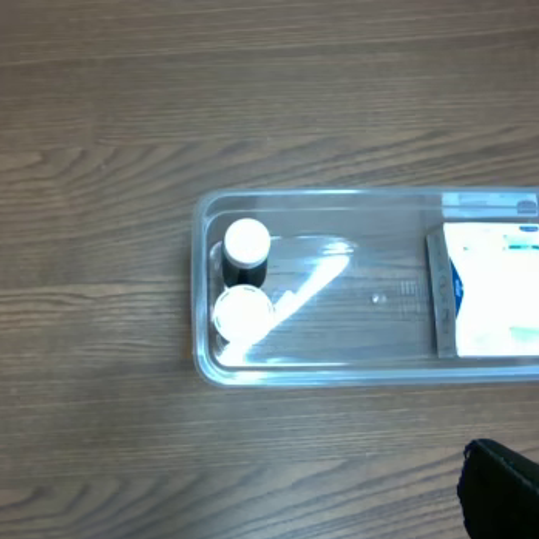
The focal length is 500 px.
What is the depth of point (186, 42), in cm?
47.0
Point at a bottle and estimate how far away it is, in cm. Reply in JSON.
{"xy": [246, 244], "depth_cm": 31.7}
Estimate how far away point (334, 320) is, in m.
0.430
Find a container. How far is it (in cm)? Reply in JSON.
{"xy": [346, 286], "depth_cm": 43.5}
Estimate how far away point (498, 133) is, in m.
0.467
